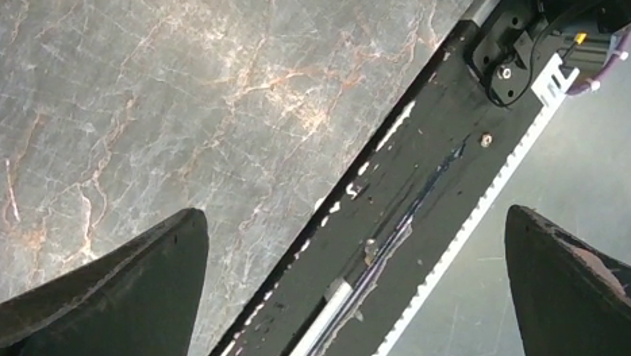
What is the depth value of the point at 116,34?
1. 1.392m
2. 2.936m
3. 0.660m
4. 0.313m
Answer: 4
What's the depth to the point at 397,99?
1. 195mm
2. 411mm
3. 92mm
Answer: 2
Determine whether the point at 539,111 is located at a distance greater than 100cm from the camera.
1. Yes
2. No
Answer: 2
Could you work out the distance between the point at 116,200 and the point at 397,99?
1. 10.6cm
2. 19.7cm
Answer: 2
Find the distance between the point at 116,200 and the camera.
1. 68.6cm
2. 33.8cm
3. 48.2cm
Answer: 2
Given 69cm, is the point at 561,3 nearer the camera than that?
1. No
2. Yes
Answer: 2
